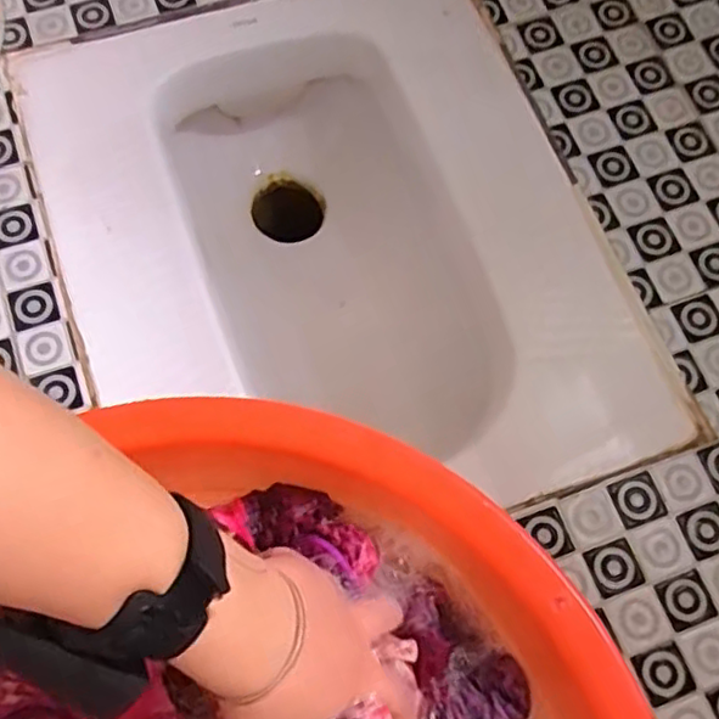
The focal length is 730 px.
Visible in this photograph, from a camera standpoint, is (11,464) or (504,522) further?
(504,522)

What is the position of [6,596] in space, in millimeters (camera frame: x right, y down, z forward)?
(-115, 77, 235)

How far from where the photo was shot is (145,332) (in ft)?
2.183

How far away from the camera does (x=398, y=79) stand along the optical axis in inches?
26.12

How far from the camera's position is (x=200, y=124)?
0.720 metres

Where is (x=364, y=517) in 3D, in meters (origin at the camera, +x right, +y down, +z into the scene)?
(0.003, 0.091, 0.420)

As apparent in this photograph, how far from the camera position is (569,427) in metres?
0.550

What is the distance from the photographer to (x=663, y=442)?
53.5 cm

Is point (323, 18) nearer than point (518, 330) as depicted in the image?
No

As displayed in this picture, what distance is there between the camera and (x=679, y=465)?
0.527m

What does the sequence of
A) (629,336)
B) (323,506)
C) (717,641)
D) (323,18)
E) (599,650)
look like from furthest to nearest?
(323,18) > (629,336) > (717,641) > (323,506) > (599,650)

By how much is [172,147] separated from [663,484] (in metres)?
0.494

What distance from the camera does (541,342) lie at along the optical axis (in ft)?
1.856

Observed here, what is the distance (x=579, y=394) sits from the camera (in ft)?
1.813

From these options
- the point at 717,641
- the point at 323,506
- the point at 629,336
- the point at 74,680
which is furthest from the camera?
the point at 629,336

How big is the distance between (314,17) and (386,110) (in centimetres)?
10.3

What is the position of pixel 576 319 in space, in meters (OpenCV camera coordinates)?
(0.165, -0.030, 0.562)

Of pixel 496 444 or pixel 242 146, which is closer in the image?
pixel 496 444

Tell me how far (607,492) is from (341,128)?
1.411 ft

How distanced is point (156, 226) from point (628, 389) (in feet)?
1.289

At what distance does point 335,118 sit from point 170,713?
56.3cm

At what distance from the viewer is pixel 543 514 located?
1.674 ft

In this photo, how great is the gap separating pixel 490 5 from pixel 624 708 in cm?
59.2
